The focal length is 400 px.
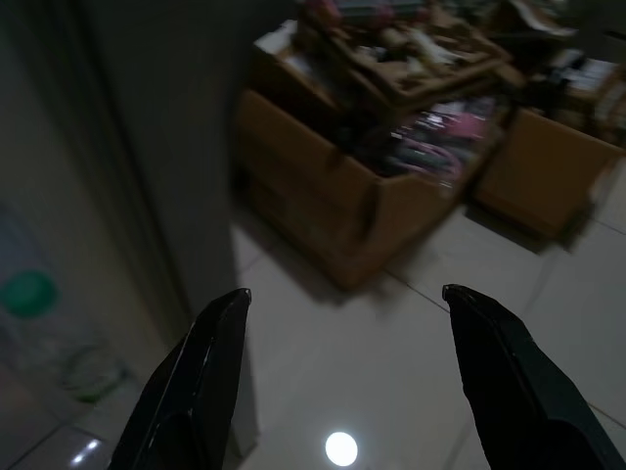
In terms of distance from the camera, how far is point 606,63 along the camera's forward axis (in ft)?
3.37

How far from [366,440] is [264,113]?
2.324 feet

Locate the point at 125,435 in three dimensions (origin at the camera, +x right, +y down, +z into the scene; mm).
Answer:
(-31, 34, 65)

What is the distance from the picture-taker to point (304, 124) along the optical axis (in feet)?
2.83

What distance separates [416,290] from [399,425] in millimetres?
330

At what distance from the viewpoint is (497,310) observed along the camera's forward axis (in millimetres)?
88

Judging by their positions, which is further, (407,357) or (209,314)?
(407,357)

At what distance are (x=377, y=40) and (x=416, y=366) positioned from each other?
728 millimetres

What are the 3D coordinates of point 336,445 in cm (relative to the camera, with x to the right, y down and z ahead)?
(4.6, 42.7, 78.2)

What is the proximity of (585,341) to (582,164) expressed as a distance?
42.2cm

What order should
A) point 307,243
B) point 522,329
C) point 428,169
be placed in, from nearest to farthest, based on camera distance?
point 522,329 < point 428,169 < point 307,243

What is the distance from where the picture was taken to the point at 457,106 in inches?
31.03

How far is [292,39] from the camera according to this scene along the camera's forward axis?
861 mm

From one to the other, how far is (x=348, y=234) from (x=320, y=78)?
0.34 meters

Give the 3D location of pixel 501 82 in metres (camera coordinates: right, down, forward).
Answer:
(0.469, -0.366, 0.989)

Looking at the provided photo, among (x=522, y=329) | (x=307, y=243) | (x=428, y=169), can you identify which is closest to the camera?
(x=522, y=329)

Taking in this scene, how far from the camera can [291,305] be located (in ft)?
3.13

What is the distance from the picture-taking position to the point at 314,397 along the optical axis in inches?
32.77

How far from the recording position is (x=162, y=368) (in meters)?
0.08

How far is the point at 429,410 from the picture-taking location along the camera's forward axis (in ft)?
2.73

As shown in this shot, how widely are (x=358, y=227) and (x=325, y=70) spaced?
343 mm

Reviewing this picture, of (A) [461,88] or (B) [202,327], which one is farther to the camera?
(A) [461,88]

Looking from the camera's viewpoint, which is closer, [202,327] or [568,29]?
[202,327]
